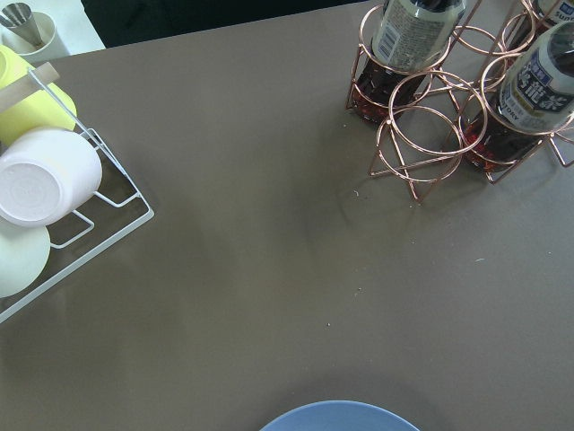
| pixel (461, 334) camera distance (mm) | 416 |
| foreground pick, pixel (438, 81) vs pixel (326, 332) | pixel (326, 332) |
| pixel (374, 180) depth from viewpoint (mm) | 470 |
